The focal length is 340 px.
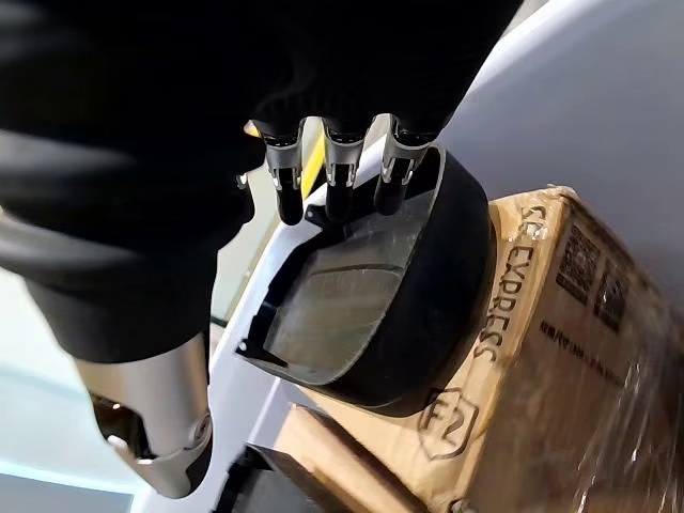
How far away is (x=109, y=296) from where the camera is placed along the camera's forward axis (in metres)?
0.067

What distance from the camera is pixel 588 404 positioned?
174 mm

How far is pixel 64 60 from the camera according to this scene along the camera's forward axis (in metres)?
0.044

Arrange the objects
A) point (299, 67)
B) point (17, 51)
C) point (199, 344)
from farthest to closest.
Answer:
point (199, 344) > point (299, 67) > point (17, 51)

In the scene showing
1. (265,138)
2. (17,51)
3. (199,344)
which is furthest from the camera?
(265,138)

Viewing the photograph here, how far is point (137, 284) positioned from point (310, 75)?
0.055 metres

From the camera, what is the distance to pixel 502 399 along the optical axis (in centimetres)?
14.9

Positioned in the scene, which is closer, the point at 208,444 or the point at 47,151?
the point at 47,151

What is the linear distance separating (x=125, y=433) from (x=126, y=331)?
46 millimetres

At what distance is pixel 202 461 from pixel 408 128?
0.139 meters

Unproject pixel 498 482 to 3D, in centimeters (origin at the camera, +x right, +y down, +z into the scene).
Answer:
(7.5, 9.1, 14.6)

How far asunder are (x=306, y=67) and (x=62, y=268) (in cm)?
5.8

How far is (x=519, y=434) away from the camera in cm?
15.2

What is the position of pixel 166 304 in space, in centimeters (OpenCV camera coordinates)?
(-3.5, 0.7, 7.5)

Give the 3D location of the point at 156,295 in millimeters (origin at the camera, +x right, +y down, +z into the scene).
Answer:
(-36, 5, 72)

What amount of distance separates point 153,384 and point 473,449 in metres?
0.132

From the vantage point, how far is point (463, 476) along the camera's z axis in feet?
0.476

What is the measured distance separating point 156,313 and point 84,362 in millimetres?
25

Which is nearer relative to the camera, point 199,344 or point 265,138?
point 199,344

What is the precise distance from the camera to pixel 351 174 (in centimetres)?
16.1

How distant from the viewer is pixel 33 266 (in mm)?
58

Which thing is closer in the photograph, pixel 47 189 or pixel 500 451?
pixel 47 189

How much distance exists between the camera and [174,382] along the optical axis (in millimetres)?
95
